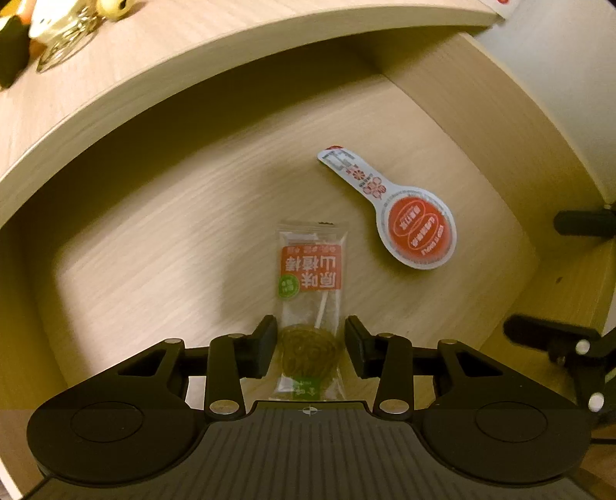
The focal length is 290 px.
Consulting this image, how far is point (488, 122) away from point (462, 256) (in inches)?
3.87

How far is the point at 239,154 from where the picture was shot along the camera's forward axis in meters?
0.174

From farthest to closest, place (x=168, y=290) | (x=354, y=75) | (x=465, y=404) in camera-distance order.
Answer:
(x=354, y=75) > (x=168, y=290) > (x=465, y=404)

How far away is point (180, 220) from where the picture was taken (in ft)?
0.514

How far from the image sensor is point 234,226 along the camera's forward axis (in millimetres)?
163

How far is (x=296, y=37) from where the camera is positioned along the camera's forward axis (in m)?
0.094

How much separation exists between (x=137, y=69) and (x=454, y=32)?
0.183m

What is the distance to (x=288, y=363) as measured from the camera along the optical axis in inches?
4.99

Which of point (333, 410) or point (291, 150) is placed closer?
point (333, 410)

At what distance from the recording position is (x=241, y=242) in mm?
161

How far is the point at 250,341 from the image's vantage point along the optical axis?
100 mm

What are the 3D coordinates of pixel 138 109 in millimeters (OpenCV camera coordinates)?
(-62, -54, 81)

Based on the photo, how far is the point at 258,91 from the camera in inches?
7.50

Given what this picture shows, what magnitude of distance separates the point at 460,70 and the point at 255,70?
157 millimetres

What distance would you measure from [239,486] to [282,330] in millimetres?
92

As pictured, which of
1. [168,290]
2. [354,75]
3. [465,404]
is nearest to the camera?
[465,404]

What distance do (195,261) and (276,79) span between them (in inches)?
6.05

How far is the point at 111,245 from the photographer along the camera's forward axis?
0.146m

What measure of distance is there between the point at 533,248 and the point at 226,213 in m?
0.232

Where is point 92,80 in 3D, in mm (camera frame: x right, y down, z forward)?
(-76, -61, 64)

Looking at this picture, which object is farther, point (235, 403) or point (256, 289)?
point (256, 289)

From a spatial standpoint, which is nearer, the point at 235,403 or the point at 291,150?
the point at 235,403

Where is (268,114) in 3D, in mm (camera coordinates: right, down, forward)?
(-30, -102, 185)
